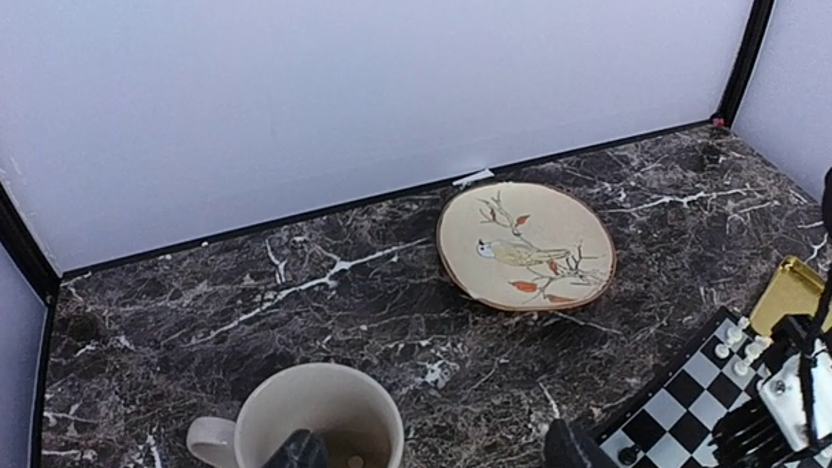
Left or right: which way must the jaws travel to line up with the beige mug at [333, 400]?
To line up with the beige mug at [333, 400], the gripper must shift left.

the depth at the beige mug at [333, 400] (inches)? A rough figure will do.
Measured from the camera, the beige mug at [333, 400] is 11 inches away.

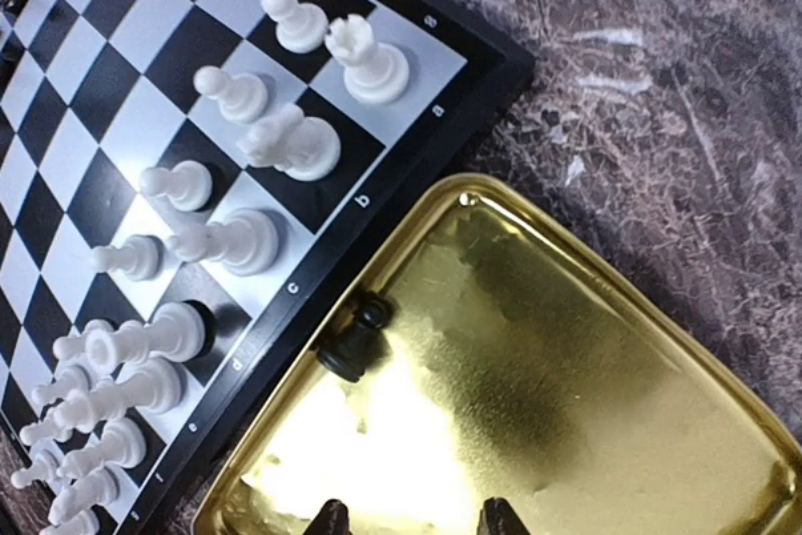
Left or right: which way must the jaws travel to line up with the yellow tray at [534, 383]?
To line up with the yellow tray at [534, 383], the gripper must shift right.

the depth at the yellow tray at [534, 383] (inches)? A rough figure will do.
Measured from the camera, the yellow tray at [534, 383] is 5 inches away.

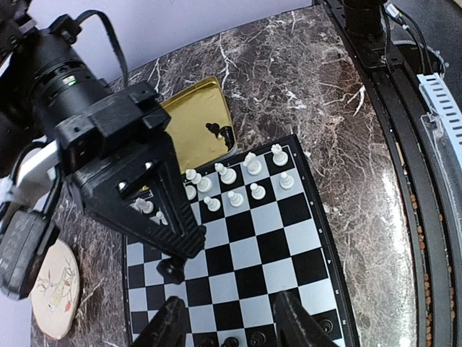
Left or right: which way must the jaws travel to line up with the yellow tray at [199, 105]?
To line up with the yellow tray at [199, 105], the gripper must shift left.

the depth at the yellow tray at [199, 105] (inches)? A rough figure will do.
Measured from the camera, the yellow tray at [199, 105] is 16 inches away.

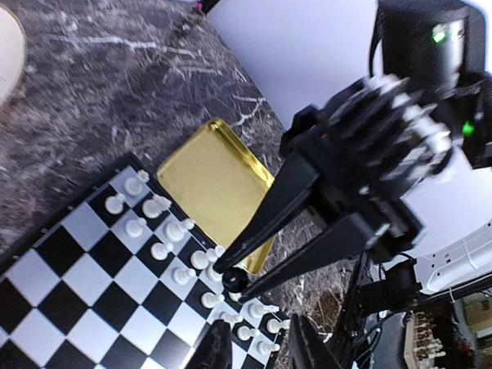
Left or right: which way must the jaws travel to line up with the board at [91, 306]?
To line up with the board at [91, 306], the gripper must shift left.

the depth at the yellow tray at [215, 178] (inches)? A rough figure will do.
Measured from the camera, the yellow tray at [215, 178] is 15 inches away.

